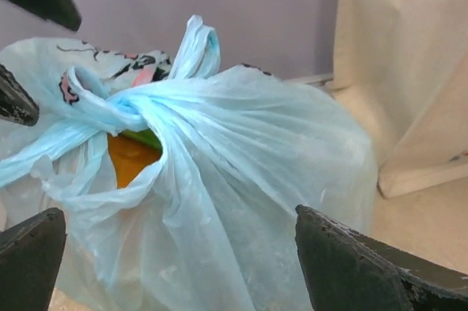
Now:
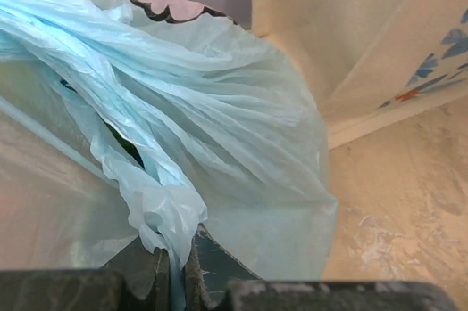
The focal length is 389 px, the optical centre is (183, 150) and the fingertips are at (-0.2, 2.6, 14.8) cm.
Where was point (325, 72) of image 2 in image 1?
[396, 127]
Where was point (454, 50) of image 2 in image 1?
out of view
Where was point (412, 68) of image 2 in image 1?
out of view
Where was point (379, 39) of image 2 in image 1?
[429, 108]
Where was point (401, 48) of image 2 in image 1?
[456, 114]
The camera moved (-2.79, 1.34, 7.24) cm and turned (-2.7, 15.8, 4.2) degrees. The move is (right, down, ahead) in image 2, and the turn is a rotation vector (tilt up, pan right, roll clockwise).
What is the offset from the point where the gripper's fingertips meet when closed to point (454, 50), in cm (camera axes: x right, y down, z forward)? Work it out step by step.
In image 1: out of view, so can't triangulate
Depth by eye ~ 25.2 cm
Right of the camera ~ 17.8 cm
Down from the camera ~ -6.6 cm
Offset = (right, down, depth) - fingertips = (17.8, -6.6, 25.2) - (-0.2, 2.6, 14.8) = (18.0, -9.2, 10.4) cm
Is that point where the fingertips would close? no
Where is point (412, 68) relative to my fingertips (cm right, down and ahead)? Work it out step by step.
In image 1: out of view, so can't triangulate
Depth by eye ~ 26.6 cm
Right of the camera ~ 15.8 cm
Down from the camera ~ -5.7 cm
Offset = (right, down, depth) - fingertips = (15.8, -5.7, 26.6) - (-0.2, 2.6, 14.8) = (16.0, -8.3, 11.8) cm
Is that point where the fingertips would close? no
